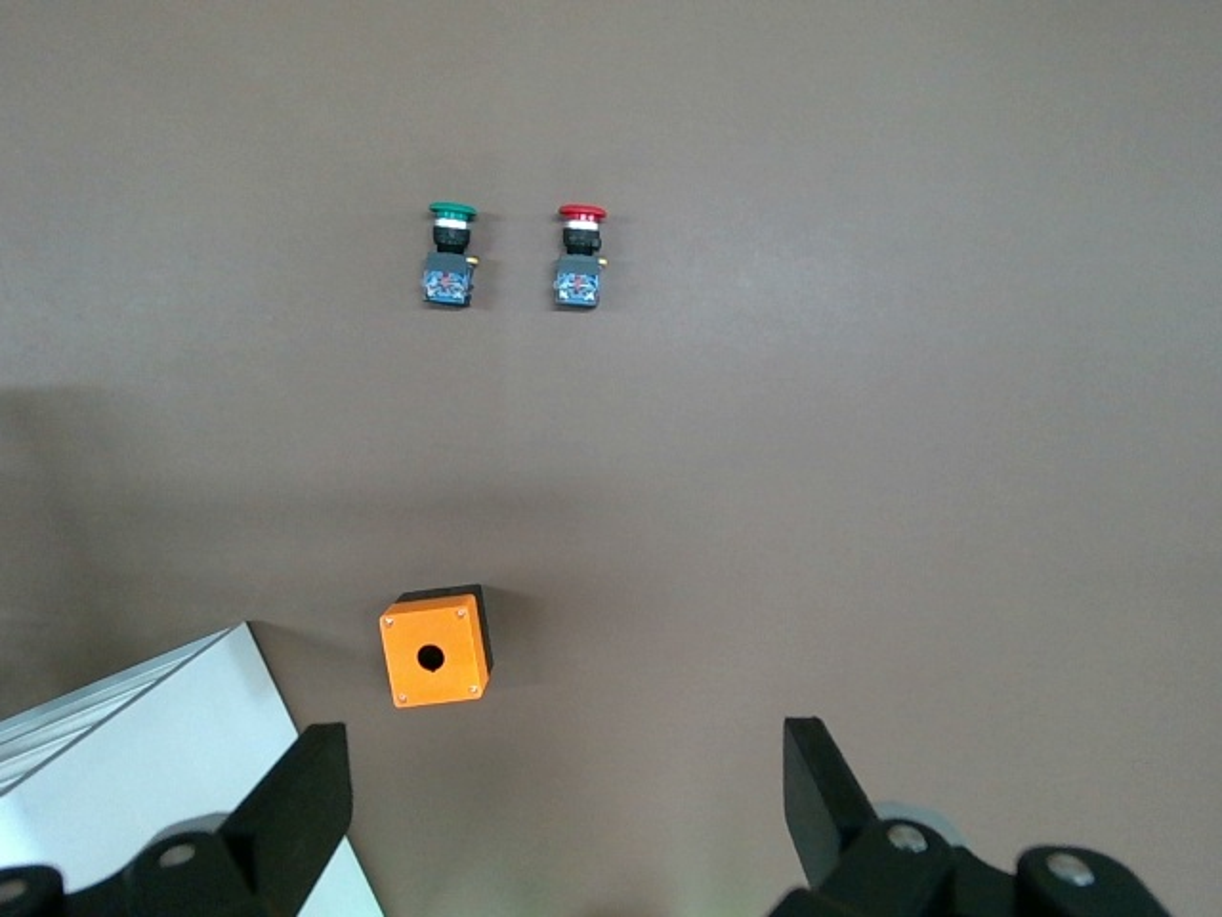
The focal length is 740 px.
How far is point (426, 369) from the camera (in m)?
0.624
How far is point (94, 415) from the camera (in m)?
0.628
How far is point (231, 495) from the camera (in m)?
0.637
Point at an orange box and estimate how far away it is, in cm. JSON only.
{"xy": [434, 631], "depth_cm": 58.8}
